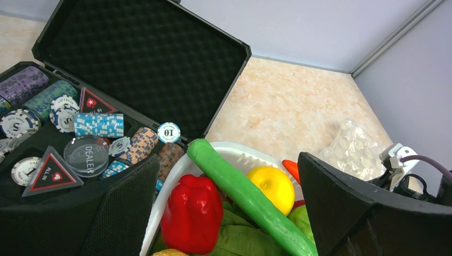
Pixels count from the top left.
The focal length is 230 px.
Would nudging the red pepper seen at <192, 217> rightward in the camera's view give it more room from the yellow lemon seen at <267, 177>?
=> No.
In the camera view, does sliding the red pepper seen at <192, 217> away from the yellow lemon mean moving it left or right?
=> Left.
